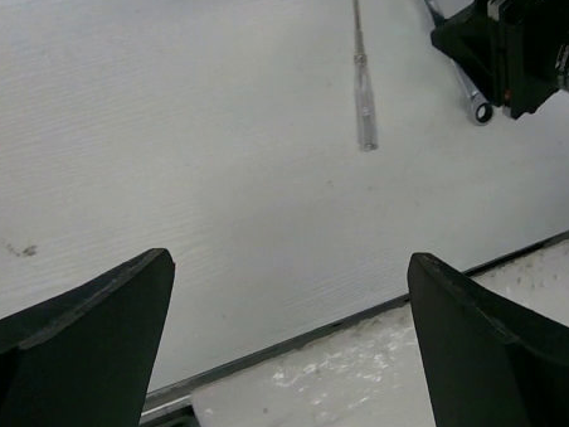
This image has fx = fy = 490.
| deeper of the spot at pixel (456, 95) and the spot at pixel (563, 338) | the spot at pixel (456, 95) |
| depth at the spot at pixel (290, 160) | 14.3 inches |
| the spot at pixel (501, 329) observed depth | 3.3 inches |
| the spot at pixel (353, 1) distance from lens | 13.4 inches |
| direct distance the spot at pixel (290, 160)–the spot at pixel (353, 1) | 4.7 inches |
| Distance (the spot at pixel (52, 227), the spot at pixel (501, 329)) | 12.2 inches |
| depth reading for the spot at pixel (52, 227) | 12.9 inches |
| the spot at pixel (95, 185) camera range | 12.9 inches |
